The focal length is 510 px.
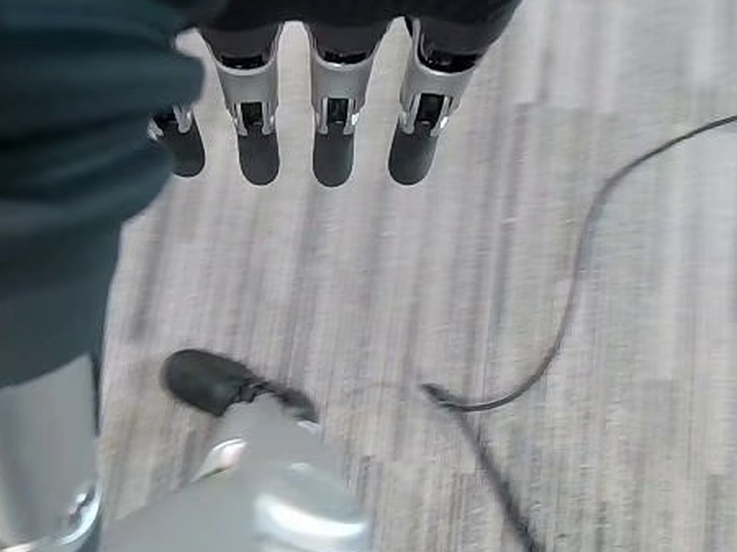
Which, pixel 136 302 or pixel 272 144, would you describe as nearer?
pixel 272 144

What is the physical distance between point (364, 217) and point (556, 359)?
0.28m

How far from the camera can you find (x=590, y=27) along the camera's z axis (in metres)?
0.70

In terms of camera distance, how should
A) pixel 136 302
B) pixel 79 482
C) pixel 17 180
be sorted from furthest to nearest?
pixel 136 302 → pixel 79 482 → pixel 17 180

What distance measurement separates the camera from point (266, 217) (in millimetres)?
620

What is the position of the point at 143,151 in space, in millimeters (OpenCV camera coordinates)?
(-27, -15, 59)

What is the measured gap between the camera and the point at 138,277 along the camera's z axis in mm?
594

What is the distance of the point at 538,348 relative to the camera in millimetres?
633

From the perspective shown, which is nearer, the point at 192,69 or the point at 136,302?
the point at 192,69

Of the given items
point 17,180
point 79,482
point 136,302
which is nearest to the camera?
point 17,180

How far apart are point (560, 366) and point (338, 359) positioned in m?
0.26

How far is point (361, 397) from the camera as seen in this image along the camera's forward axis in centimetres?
60.1

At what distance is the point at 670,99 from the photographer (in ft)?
2.28

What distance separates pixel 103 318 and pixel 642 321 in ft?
2.23

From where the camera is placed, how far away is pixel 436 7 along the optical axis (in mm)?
84

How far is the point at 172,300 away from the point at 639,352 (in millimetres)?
548

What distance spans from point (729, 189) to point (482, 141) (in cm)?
29.2

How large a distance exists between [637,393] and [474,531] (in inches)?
9.59

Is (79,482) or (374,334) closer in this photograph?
(79,482)

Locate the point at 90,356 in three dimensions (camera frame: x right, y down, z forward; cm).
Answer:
(-3.7, 1.1, 6.4)

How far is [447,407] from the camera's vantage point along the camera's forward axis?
609mm

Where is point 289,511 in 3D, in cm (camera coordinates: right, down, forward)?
(-4.8, 14.3, 30.5)

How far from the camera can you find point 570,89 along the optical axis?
2.254ft
